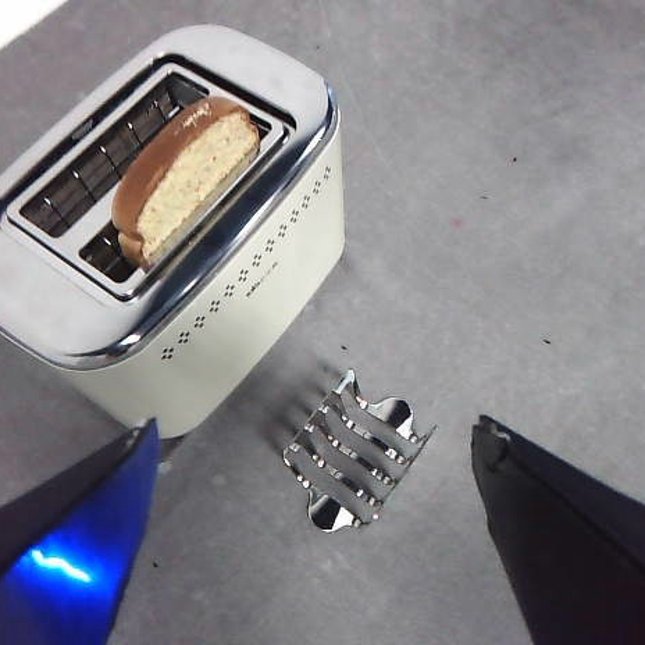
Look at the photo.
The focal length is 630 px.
Query: What are the camera-frame x, y, z coordinates of the toaster, in cm? The axes are x right, y up, z backward.
Result: (-5.0, 1.3, -39.9)
